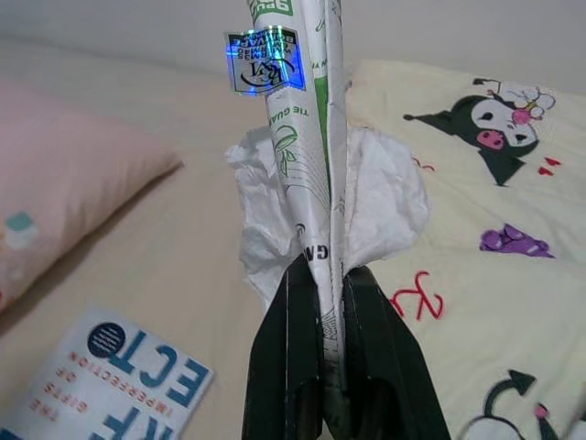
Comparing the spot at pixel x=571, y=116 with the spot at pixel x=234, y=77, the nearer to the camera is the spot at pixel x=234, y=77.
The depth of the spot at pixel x=92, y=265 is 49.6 cm.
The image puts the spot at pixel x=312, y=207 at a depth of 9.4 cm.
Checking the spot at pixel x=257, y=216 against the spot at pixel x=537, y=126, the farther from the camera turns out to be the spot at pixel x=537, y=126.
The range from the camera to the spot at pixel x=566, y=159 is 57.9 cm.
